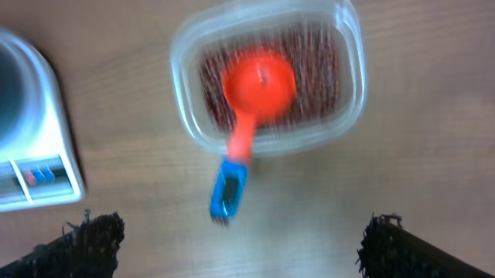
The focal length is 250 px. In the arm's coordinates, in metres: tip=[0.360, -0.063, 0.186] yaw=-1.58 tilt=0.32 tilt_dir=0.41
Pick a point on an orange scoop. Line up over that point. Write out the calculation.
Orange scoop: at (258, 80)
Going straight down, the gripper lands at: (269, 145)
Offset right in the image ≈ -0.009 m
Offset up in the image ≈ 0.069 m
Image right, in the arm's axes = (cos(yaw), sin(yaw)) = (cos(-1.58), sin(-1.58)) = (-0.009, -1.000)
Image up, in the arm's axes = (-sin(yaw), cos(yaw)) = (1.000, -0.009)
Move = offset right × image right + offset up × image up = -0.009 × (-0.009, -1.000) + 0.069 × (1.000, -0.009) = (0.069, 0.008) m
New position = tip + move = (0.360, -0.063) + (0.069, 0.008) = (0.429, -0.055) m
Distance to move = √(0.069² + 0.008²) = 0.069 m
Lined up to begin with (within 0.02 m)? 0.069 ≥ 0.02, so no
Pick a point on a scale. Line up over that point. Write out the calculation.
Scale: at (40, 174)
Going straight down, the gripper lands at: (269, 145)
Offset right in the image ≈ -0.292 m
Offset up in the image ≈ -0.044 m
Image right, in the arm's axes = (cos(yaw), sin(yaw)) = (cos(-1.58), sin(-1.58)) = (-0.009, -1.000)
Image up, in the arm's axes = (-sin(yaw), cos(yaw)) = (1.000, -0.009)
Move = offset right × image right + offset up × image up = -0.292 × (-0.009, -1.000) + (-0.044) × (1.000, -0.009) = (-0.041, 0.292) m
New position = tip + move = (0.360, -0.063) + (-0.041, 0.292) = (0.319, 0.229) m
Distance to move = √((-0.041)² + 0.292²) = 0.295 m
Lined up to begin with (within 0.02 m)? 0.295 ≥ 0.02, so no
